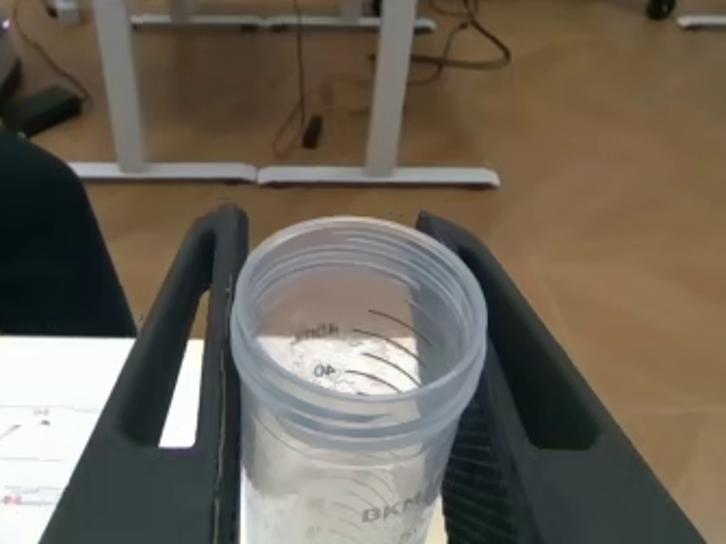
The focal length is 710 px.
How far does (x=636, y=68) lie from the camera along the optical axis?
7.519 ft

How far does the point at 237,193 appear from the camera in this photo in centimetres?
166.7

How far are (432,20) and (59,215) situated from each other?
6.371 feet

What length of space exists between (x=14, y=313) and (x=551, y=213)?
1237 mm

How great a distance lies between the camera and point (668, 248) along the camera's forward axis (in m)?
1.63

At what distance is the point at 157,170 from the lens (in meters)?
1.66

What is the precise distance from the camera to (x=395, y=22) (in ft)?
4.74

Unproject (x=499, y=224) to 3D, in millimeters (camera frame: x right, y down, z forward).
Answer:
(305, -109, 1655)

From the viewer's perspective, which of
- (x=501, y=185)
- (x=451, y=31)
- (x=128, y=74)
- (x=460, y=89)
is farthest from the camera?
(x=451, y=31)

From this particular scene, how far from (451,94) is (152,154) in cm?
88.7

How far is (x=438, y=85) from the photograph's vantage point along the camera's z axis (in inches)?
84.15

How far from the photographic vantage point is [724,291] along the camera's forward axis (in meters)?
1.54

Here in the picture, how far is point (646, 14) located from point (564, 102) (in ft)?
2.61

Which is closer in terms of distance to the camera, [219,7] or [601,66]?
[601,66]

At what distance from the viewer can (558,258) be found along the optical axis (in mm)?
1577

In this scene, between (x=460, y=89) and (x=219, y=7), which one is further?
(x=219, y=7)

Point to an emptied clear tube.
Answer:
(358, 402)

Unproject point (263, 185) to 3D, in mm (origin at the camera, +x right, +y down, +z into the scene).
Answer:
(-245, -211, 1696)
